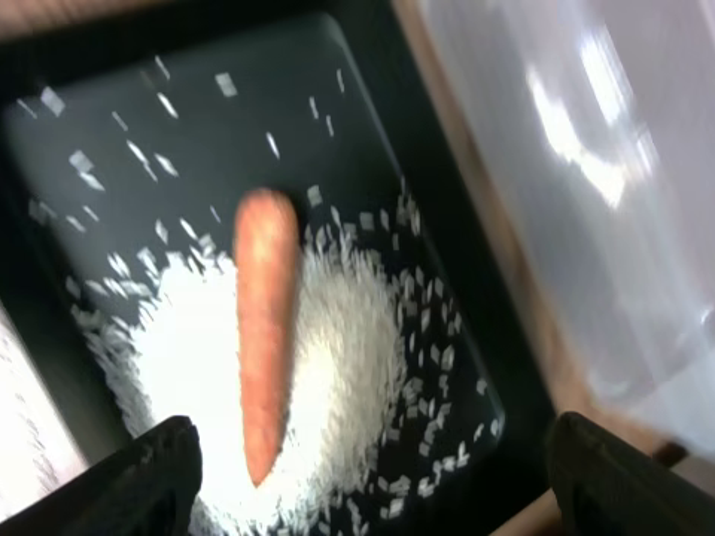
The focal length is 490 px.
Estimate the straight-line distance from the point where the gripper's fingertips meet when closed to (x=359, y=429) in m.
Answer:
0.157

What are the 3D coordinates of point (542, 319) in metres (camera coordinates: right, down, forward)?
(0.110, 0.030, 0.284)

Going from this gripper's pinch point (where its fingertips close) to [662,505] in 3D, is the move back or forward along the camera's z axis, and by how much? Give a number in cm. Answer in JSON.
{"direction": "back", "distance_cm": 3.7}

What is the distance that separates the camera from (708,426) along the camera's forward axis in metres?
0.221

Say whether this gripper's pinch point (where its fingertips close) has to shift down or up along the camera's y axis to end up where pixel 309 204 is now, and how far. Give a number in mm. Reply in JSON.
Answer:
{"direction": "up", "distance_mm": 65}

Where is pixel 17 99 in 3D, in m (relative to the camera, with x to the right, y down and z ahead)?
(-0.139, -0.069, 0.199)

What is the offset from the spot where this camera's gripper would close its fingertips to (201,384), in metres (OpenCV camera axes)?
(-0.072, 0.019, 0.126)

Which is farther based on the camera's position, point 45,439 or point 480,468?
point 480,468

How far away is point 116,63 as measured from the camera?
208mm

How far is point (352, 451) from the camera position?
244 millimetres

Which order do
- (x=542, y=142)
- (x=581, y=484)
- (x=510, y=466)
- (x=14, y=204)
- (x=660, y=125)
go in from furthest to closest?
(x=660, y=125)
(x=510, y=466)
(x=542, y=142)
(x=14, y=204)
(x=581, y=484)

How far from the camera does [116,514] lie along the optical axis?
74 mm

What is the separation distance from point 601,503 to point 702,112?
11.06 inches

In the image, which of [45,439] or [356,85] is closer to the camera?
[45,439]

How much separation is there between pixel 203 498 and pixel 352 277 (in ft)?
0.405

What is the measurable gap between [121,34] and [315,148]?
93 mm

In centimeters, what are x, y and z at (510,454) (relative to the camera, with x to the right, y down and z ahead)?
(8.4, 10.3, 26.3)

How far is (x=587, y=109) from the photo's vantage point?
205 mm

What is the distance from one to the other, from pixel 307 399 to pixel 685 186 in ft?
0.838

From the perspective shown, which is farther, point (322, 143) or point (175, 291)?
point (322, 143)

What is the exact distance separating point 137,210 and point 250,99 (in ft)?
0.240

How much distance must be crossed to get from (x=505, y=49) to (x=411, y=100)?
0.157ft

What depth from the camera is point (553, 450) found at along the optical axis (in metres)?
0.091

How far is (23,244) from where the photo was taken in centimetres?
20.1

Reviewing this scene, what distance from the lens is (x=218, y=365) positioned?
224mm

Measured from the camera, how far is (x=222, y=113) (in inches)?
8.87

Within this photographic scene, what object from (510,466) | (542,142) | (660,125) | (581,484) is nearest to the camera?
(581,484)
